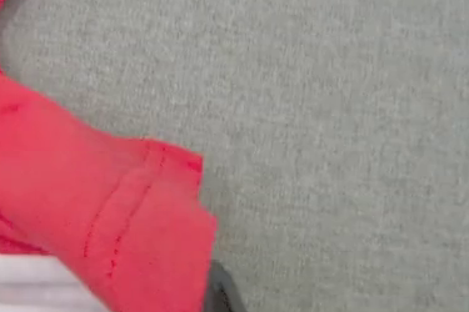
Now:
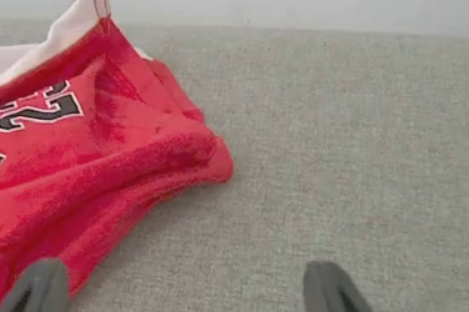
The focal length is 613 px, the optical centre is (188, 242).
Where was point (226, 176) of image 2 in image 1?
out of view
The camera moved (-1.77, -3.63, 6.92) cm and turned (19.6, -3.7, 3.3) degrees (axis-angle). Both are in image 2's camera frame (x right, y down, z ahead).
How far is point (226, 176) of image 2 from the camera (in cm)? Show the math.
Match in image 1: out of view, so can't triangulate
Depth ≈ 24.1 cm
